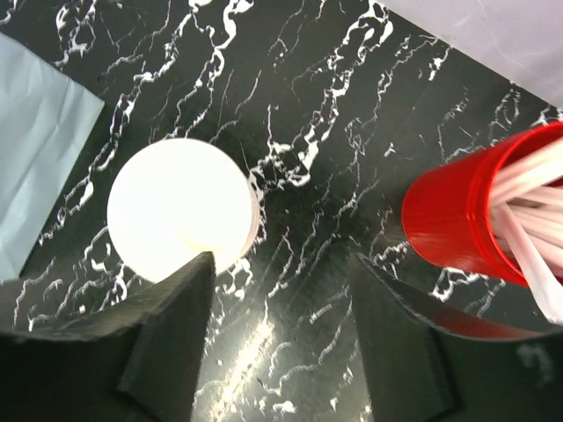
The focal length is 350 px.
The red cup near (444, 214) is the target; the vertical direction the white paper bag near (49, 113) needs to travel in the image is down.
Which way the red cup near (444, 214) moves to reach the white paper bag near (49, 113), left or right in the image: left.
